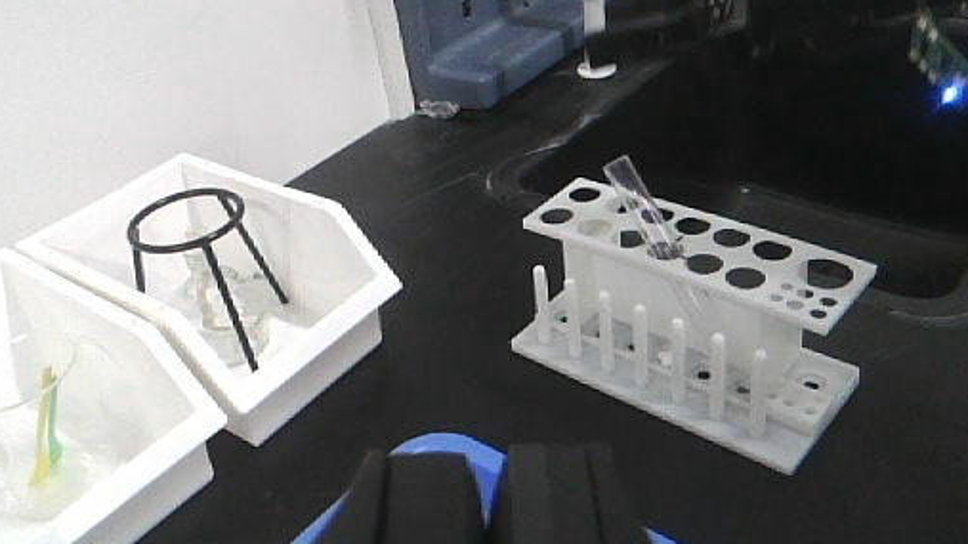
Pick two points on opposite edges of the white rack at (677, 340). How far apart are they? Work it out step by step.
Physical size ≈ 13.7 cm
Endpoints: (654, 413), (718, 217)
Size in pixels = √((718 - 654)² + (413 - 217)²) = 206 px
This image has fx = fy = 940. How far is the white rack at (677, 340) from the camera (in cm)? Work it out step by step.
Distance = focal length · physical size / size in pixels = 940 · 13.7 / 206 = 62.5 cm
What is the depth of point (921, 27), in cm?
40.2
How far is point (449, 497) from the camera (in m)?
0.112
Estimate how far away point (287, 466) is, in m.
0.629
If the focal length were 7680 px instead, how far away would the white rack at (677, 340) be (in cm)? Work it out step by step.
Distance = focal length · physical size / size in pixels = 7680 · 13.7 / 206 = 510.8 cm
